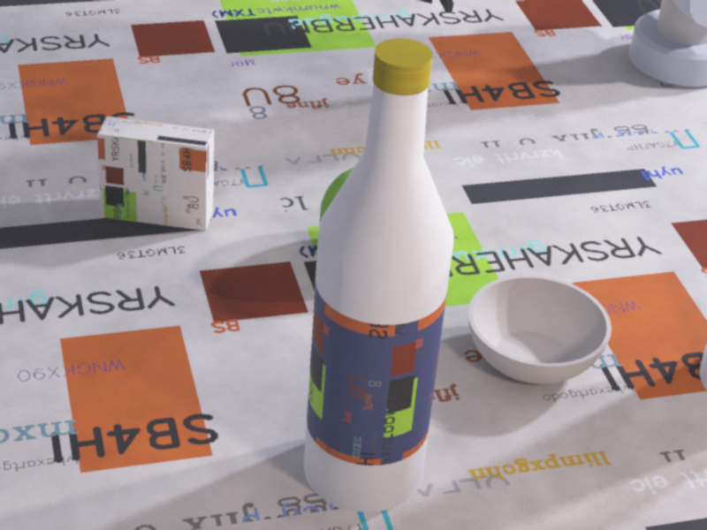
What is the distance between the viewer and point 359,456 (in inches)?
35.43

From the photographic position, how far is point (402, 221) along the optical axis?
0.810m

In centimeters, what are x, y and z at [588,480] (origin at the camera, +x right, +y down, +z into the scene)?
(15.0, 13.8, 96.2)

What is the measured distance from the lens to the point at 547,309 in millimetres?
1074

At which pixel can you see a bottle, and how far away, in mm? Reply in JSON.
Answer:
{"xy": [379, 302], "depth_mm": 828}

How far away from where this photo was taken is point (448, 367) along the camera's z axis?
3.415ft

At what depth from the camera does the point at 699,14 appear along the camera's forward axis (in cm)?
132.5

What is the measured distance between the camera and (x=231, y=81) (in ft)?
4.354

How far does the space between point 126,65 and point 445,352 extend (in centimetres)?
45.5

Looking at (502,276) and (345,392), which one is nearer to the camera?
(345,392)

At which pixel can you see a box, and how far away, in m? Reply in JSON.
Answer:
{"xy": [155, 172], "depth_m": 1.122}

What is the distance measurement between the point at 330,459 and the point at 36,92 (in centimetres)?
53.1

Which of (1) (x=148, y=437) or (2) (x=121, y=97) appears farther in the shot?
(2) (x=121, y=97)

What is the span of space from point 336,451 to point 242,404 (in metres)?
0.115

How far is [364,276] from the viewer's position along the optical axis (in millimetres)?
820

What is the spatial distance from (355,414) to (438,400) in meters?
0.144

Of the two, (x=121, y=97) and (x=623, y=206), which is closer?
(x=623, y=206)

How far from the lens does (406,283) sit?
2.696 ft

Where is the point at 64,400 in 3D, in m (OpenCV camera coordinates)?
(-0.190, 0.089, 0.990)
